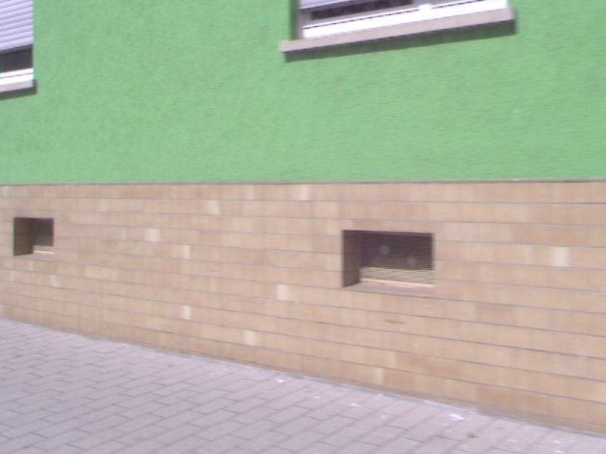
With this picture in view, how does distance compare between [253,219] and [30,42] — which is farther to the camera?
[30,42]

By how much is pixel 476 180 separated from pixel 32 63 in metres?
6.04

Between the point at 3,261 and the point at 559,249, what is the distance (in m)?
6.09

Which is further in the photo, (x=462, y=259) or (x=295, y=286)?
(x=295, y=286)

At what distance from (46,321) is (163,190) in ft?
7.10

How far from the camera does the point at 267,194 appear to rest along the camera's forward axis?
5.86m

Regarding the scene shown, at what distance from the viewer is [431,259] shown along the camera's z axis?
5.16 metres

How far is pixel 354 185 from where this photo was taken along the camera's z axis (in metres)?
5.34

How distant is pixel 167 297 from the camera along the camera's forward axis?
6651 mm

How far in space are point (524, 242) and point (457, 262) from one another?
477 mm

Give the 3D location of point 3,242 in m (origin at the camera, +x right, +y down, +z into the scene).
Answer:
(-3.15, 0.15, 8.35)

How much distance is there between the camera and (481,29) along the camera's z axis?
467 cm

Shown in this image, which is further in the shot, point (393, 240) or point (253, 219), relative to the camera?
point (253, 219)

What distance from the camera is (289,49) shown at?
564 cm

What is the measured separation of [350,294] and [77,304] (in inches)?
128

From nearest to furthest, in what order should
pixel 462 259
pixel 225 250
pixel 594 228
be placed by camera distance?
pixel 594 228 < pixel 462 259 < pixel 225 250

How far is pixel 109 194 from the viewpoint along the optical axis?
7139 mm

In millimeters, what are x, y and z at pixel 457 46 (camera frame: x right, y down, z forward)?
(1005, -1128, 4810)

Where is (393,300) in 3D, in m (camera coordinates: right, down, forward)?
(0.62, 0.47, 5.14)

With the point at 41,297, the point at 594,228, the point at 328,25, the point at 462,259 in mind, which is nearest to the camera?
the point at 594,228

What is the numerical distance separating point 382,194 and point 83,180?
354 cm

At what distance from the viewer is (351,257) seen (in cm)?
549

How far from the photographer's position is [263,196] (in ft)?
19.3
